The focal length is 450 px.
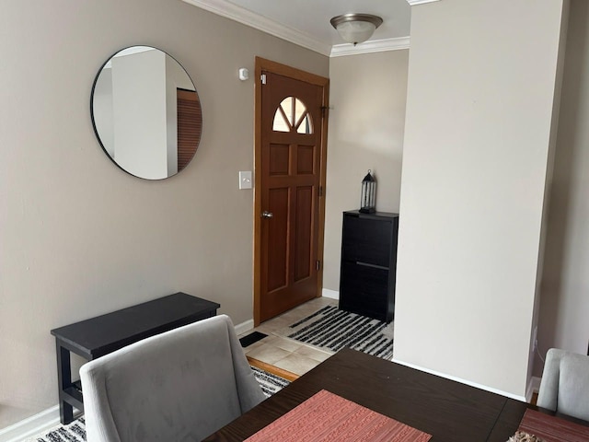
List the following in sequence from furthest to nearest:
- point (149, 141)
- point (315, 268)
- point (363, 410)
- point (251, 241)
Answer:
point (315, 268), point (251, 241), point (149, 141), point (363, 410)

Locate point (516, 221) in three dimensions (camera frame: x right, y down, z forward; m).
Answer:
(1.16, 0.00, 2.35)

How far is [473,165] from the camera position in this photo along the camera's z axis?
244 centimetres

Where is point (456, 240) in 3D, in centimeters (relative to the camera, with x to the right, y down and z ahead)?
(91, 11, 254)

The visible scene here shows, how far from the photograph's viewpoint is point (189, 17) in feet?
8.83

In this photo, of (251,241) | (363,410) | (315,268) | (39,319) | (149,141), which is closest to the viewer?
(363,410)

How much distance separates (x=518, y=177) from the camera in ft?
7.61

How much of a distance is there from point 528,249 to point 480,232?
0.81 feet

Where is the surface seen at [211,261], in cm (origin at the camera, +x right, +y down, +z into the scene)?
(-57, 27, 306)

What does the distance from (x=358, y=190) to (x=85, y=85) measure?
2.40 m

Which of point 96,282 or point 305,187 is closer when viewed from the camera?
point 96,282

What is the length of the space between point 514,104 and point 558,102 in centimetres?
31

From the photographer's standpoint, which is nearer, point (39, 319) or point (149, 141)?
point (39, 319)

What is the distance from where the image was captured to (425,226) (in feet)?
8.65

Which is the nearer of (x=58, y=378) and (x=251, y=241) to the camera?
(x=58, y=378)

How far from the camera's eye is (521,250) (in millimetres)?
2348

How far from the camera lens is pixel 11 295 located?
203cm

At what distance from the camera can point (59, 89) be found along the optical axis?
2115 millimetres

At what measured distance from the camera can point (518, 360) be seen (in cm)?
241

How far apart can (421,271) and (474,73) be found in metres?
1.14

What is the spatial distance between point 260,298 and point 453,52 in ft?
7.20

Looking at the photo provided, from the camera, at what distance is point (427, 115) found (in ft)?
8.43

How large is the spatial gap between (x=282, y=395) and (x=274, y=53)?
9.12ft
